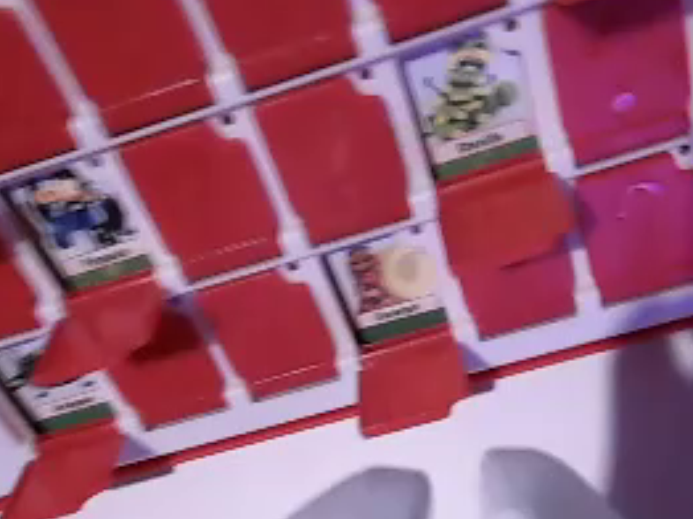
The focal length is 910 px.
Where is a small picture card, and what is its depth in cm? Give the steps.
Location: (70, 207)
Opposite edges: (35, 241), (132, 207)
Span in pixels = sqrt((132 - 35)**2 + (241 - 207)**2) = 103 px
True span ~ 2.6 cm
Depth = focal length * true span / span in pixels = 910 * 2.6 / 103 = 23.0 cm
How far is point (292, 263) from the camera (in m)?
0.217
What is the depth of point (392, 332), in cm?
23.6
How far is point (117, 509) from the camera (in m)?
0.265
